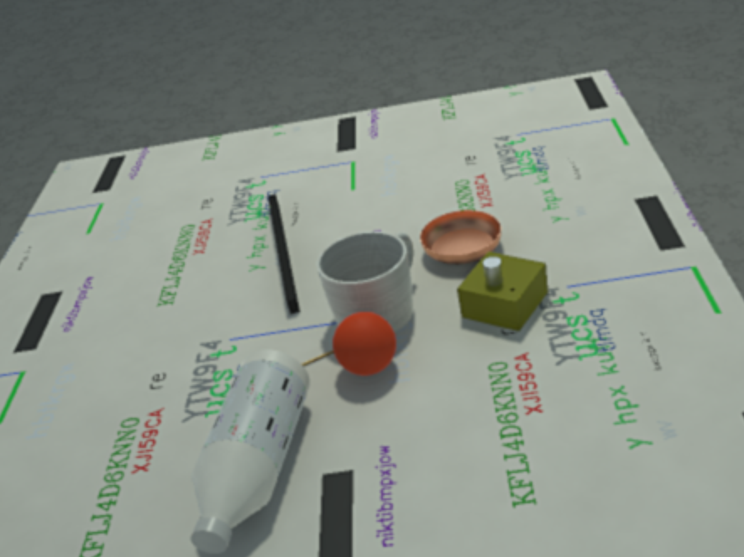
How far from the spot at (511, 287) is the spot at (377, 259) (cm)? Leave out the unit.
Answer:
16
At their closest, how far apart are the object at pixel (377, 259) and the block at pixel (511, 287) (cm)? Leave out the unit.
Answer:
5
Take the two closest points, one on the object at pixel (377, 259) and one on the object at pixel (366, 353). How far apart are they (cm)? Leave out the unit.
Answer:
1
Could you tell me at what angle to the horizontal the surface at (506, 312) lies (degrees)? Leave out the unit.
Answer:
90
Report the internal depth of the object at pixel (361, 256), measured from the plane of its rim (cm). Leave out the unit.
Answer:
8
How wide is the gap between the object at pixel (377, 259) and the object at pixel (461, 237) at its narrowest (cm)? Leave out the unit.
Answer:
2
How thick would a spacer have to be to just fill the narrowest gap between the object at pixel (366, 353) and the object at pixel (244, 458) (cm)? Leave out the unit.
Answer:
4
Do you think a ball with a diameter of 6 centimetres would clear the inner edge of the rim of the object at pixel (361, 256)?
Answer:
yes
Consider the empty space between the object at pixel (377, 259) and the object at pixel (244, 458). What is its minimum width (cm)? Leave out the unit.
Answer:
9
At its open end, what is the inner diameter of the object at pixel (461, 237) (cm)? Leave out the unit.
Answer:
9
